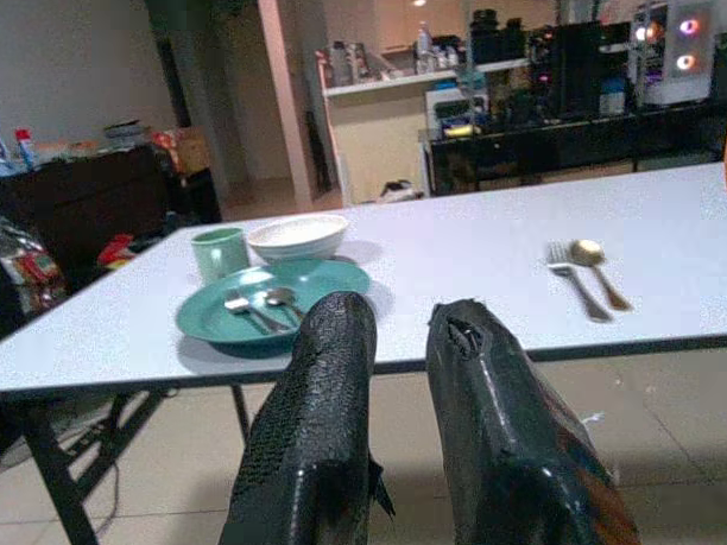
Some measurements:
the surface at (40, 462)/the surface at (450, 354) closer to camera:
the surface at (450, 354)
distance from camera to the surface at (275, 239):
754mm
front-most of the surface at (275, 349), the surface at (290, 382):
the surface at (290, 382)
